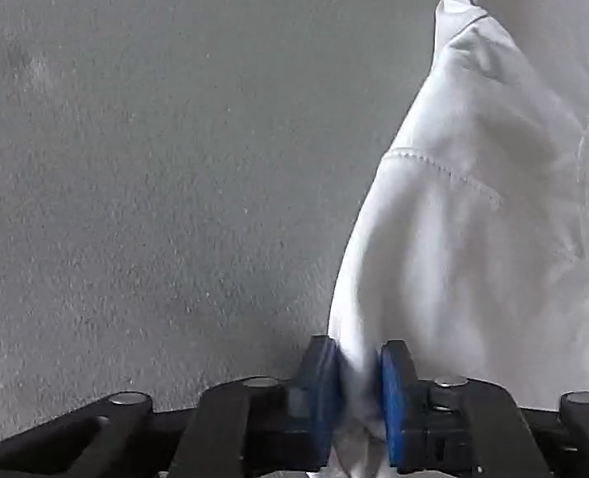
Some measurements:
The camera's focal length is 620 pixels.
Straight-line distance, the bare grey cushion at column 32, row 1 to the shirt at column 487, row 207, in meters?

0.161 metres

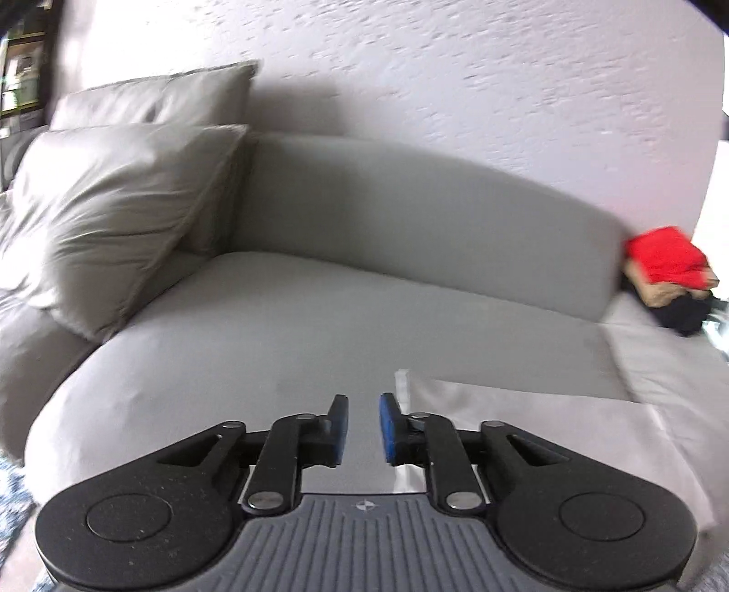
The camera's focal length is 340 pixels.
Straight-line distance, pixel column 516, row 163 to the grey sofa at column 283, row 328, in meters?

0.638 metres

